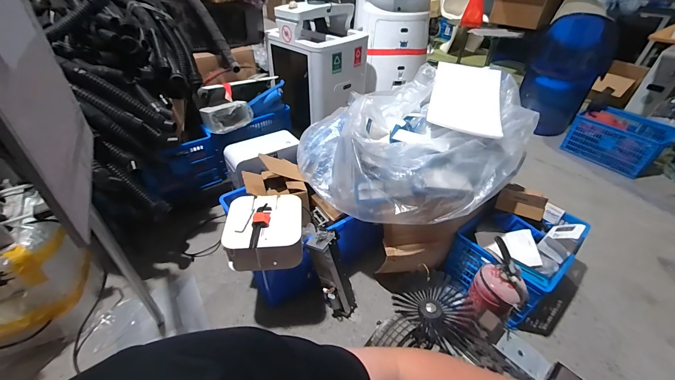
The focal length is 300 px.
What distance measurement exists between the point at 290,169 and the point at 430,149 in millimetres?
570

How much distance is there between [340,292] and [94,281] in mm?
911

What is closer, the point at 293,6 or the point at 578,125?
the point at 293,6

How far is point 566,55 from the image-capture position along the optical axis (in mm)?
2220

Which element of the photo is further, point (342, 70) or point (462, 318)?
point (342, 70)

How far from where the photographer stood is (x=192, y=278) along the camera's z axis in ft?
4.115

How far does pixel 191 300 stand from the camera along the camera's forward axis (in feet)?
3.846

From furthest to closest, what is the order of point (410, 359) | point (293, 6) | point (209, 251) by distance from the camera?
point (293, 6)
point (209, 251)
point (410, 359)

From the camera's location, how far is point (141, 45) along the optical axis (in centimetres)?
116.0

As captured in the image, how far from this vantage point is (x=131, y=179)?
1094 millimetres

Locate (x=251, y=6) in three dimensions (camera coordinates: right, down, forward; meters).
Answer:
(-0.489, -1.035, 1.695)

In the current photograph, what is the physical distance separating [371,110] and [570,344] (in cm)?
110.1

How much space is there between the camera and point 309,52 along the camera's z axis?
1608 mm

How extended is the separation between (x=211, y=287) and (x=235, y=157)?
0.604 metres

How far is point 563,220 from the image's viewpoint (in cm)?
123.5

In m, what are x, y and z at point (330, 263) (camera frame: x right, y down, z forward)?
(-0.024, 0.261, 1.069)

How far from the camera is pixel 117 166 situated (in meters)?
1.056

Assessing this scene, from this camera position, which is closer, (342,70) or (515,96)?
(515,96)

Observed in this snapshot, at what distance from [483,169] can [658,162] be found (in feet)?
6.043

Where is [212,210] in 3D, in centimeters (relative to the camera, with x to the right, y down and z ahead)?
(-66.4, 11.2, 159.7)

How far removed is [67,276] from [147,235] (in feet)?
0.867

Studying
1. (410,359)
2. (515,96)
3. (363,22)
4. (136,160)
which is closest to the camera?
(410,359)

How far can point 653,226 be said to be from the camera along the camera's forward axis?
165.4cm
